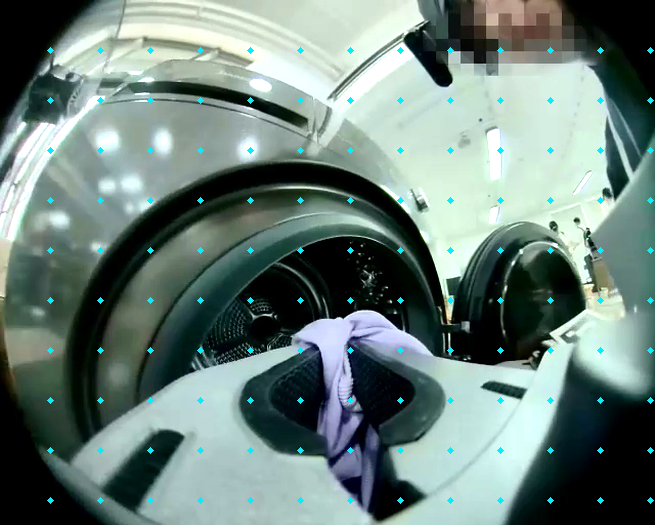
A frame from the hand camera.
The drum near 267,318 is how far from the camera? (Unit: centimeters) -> 50.7
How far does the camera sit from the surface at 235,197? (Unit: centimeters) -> 8.0
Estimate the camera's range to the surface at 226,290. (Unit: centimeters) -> 7.3
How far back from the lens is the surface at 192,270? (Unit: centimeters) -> 6.1
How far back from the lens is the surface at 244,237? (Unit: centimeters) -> 8.2
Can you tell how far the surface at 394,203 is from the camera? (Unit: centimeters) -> 19.4
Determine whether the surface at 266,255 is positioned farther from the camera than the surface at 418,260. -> no
